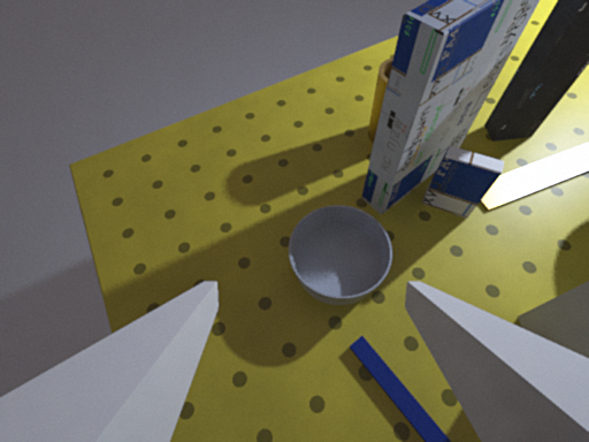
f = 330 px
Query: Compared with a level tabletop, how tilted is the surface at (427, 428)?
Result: 1°
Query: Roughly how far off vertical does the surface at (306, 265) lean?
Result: 90°
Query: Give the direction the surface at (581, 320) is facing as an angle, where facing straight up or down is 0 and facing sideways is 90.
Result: 90°
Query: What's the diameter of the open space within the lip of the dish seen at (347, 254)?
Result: 6.9 centimetres
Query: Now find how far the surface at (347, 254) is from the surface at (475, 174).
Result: 10.5 centimetres
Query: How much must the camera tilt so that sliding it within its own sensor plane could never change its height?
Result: 31°
